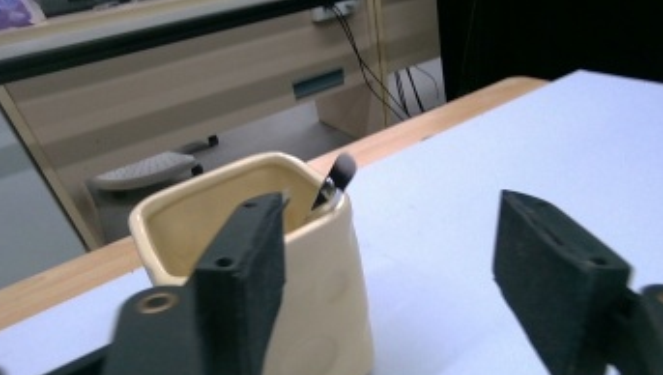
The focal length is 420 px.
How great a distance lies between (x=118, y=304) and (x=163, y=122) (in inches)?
42.78

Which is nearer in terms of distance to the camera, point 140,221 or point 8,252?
point 140,221

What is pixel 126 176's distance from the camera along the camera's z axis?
169.0 centimetres

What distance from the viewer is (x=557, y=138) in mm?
414

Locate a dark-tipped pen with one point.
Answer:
(331, 178)

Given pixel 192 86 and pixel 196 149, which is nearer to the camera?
pixel 192 86

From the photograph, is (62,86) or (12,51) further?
(62,86)

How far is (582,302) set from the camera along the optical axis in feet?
0.22

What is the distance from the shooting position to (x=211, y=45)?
4.156ft

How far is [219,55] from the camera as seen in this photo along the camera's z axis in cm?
129.2

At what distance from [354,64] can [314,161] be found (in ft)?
3.76

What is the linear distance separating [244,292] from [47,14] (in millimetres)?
1429

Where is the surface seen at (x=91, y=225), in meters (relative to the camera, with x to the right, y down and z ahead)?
(-0.791, 0.125, 1.410)

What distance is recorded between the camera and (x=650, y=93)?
46.7 cm

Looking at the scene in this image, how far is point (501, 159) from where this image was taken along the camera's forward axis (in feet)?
1.30

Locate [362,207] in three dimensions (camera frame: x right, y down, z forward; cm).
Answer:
(2.7, 1.8, 36.4)

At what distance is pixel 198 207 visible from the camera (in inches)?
8.34

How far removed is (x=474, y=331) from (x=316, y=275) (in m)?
0.12

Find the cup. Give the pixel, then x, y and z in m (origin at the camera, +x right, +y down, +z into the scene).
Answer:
[319, 306], at (-0.005, 0.049, 0.173)
